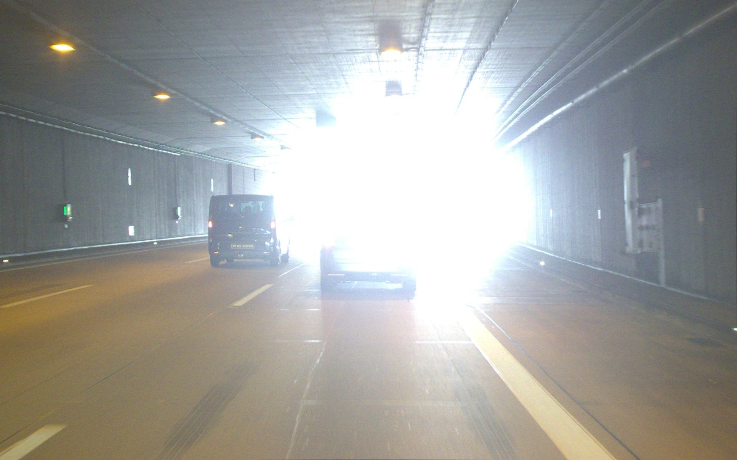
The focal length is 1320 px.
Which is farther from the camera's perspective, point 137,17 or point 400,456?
point 137,17

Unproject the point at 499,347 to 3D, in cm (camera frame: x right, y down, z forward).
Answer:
(153, 139, 1506)

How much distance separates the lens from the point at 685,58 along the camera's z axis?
22029 mm

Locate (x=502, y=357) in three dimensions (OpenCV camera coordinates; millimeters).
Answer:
(1467, 1406, 14136)

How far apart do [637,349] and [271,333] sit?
4540 millimetres

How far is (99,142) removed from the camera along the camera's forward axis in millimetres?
48550

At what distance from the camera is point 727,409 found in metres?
10.5

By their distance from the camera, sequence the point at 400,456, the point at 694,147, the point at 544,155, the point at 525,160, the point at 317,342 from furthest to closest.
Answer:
the point at 525,160, the point at 544,155, the point at 694,147, the point at 317,342, the point at 400,456

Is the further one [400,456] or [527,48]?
[527,48]

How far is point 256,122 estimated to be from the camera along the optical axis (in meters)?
51.8

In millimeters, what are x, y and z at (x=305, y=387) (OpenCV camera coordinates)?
(-532, 1415, 11560)

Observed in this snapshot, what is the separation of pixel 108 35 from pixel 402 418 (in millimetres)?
17361

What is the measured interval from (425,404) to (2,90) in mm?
26565

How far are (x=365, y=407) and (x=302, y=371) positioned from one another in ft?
7.76

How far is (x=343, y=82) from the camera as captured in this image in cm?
3634

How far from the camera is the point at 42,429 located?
9.19 m

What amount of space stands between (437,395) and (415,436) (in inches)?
80.8

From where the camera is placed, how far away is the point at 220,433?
29.8 ft

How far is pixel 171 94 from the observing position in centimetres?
3707

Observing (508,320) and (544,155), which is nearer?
(508,320)

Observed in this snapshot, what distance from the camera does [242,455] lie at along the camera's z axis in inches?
330

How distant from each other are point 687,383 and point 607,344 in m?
3.61

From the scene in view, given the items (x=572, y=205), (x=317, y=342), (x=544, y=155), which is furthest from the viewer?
(x=544, y=155)
